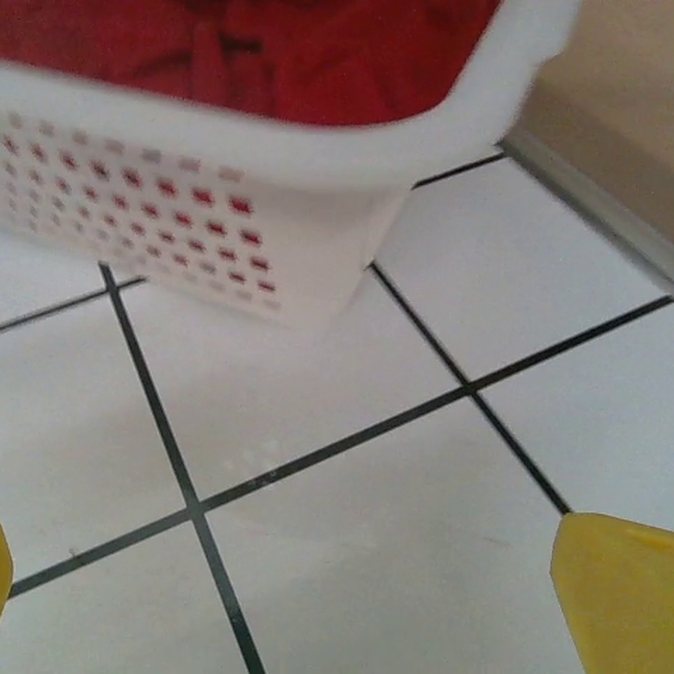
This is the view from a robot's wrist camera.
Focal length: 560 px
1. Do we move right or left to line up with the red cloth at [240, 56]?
left
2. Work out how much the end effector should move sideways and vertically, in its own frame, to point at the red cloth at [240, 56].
left: 1.4 cm / up: 7.7 cm
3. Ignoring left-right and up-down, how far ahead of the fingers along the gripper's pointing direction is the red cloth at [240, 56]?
20.2 cm
